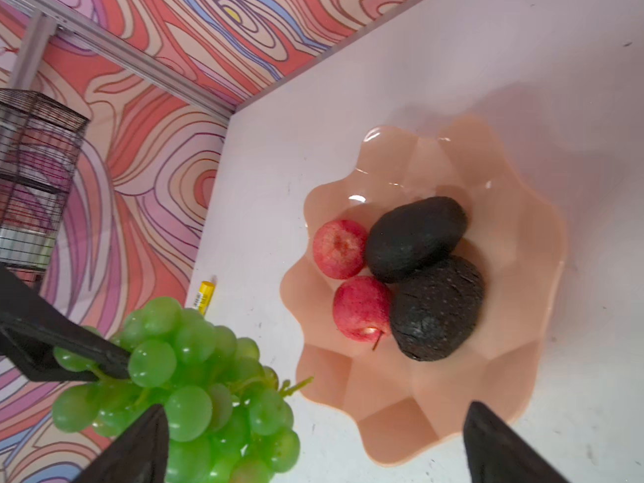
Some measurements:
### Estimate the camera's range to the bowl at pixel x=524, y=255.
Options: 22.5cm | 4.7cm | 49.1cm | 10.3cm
22.5cm

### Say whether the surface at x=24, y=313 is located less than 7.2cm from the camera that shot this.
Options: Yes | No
No

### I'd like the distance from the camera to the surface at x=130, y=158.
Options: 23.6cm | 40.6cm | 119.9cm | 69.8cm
69.8cm

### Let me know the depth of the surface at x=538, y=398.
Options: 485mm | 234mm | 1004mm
234mm

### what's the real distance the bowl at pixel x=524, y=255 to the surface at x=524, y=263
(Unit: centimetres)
0.5cm

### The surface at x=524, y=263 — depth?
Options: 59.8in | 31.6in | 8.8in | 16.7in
8.8in

